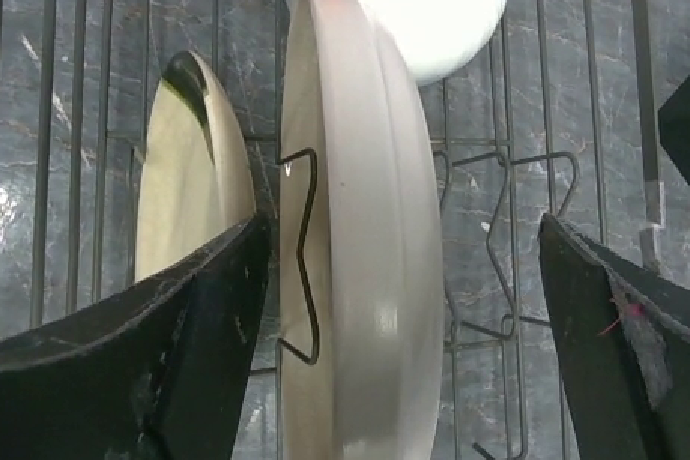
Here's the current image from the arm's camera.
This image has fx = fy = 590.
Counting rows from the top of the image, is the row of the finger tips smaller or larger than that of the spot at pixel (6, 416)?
Smaller.
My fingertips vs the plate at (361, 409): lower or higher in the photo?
Higher.
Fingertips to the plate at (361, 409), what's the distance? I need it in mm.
Approx. 45 millimetres.
